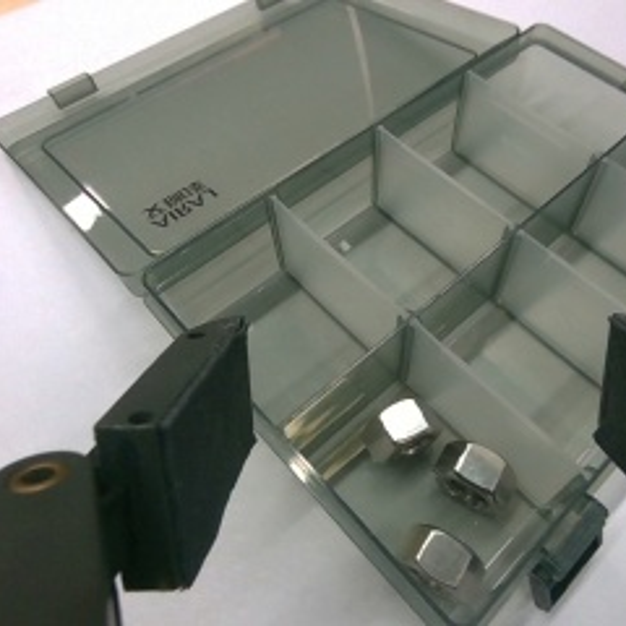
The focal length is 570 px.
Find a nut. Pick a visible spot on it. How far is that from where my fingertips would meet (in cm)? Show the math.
Where the fingertips would meet: pixel (431, 350), depth ≈ 11.4 cm
Nut: pixel (473, 473), depth ≈ 16.0 cm
Forward = object depth − fingertip depth = 16.0 − 11.4 = 4.6 cm
Right of the fingertips ≈ 1.6 cm
Down from the fingertips ≈ 3.8 cm
Straight-line distance = √(forward² + right² + down²) = √(4.6² + 1.6² + 3.8²) = 6.2 cm
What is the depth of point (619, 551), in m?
0.171
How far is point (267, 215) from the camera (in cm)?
19.1
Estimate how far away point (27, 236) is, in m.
0.226
